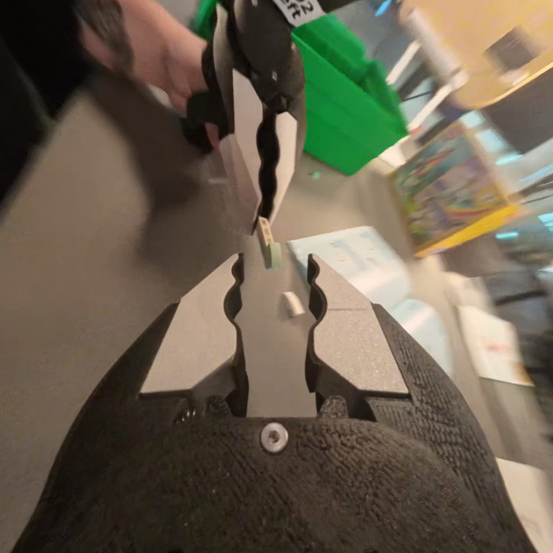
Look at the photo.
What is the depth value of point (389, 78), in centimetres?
It's 55.8 centimetres away.

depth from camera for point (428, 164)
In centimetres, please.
42.3 centimetres, roughly.

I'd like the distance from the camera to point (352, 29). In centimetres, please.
Maybe 211.8 centimetres.

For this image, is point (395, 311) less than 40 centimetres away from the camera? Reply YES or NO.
YES.

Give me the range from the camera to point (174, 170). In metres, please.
About 0.216 metres from the camera.

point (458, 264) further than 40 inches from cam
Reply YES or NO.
NO.

